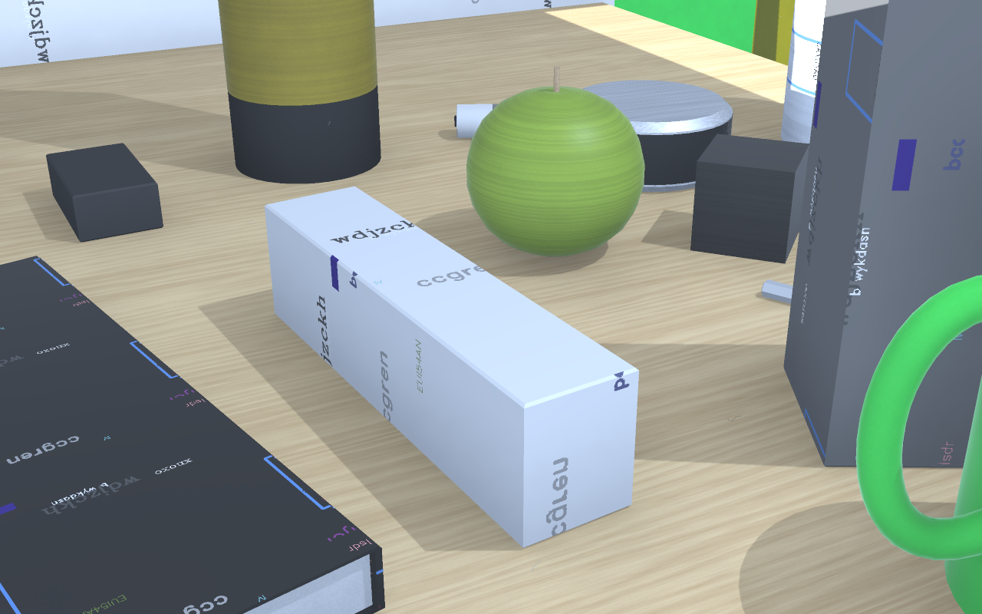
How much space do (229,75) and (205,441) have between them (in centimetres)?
29.4

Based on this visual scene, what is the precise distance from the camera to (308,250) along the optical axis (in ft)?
1.322

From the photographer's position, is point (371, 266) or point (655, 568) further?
point (371, 266)

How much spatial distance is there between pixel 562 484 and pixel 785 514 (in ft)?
0.219

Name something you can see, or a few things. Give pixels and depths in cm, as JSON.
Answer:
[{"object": "box", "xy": [104, 192], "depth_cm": 51.3}]

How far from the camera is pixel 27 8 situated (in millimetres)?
792

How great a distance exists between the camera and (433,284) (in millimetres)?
366

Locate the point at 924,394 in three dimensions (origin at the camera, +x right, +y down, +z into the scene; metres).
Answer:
(0.126, 0.025, 0.341)

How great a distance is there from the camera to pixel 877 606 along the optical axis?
29.7 cm

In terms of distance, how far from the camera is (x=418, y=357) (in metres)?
0.347

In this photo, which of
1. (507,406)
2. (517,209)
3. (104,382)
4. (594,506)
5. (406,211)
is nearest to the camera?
(507,406)

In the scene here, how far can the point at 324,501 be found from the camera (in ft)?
1.002

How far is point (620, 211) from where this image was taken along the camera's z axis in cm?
47.4

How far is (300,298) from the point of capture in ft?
1.383

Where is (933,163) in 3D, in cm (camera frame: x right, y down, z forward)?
(11.7, -3.8, 31.1)

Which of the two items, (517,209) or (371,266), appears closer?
(371,266)

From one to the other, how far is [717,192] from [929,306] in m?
0.244

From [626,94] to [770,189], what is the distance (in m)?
0.140
